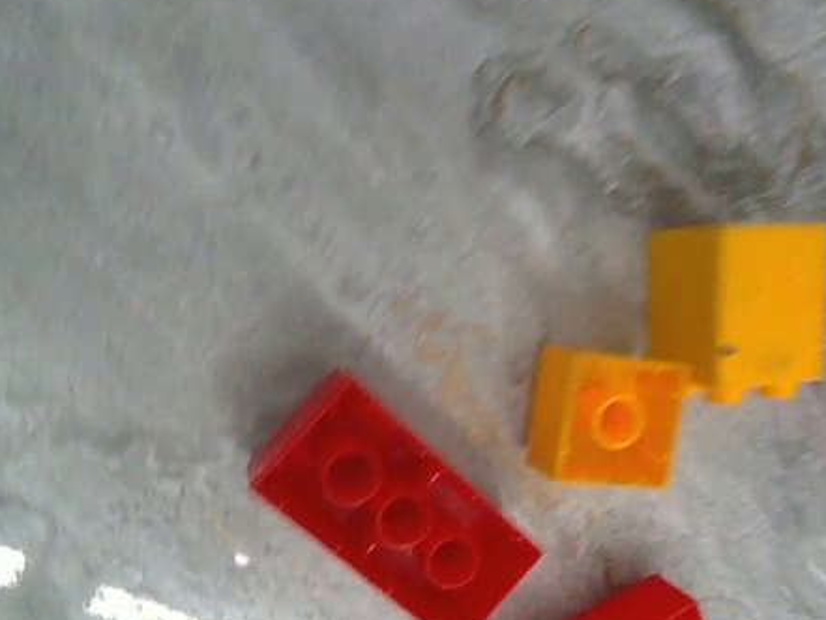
Input: To slide the orange-yellow brick at (x=605, y=409) toward the yellow brick at (x=738, y=293), which way do I push it, right or left, from the camera's view?
Output: Right.
Input: Which side edge of the image does the yellow brick at (x=738, y=293) fail to be nearer to than the orange-yellow brick at (x=605, y=409), left or right?
Output: Left.
Input: Sorting by position in the frame with the highest in the image listed first, which of the orange-yellow brick at (x=605, y=409) or the yellow brick at (x=738, y=293) comes first?
Output: The yellow brick.
Input: If a horizontal line swept up the image from its bottom edge, which would it touch first, the orange-yellow brick at (x=605, y=409) or the yellow brick at (x=738, y=293)?
Output: The orange-yellow brick.
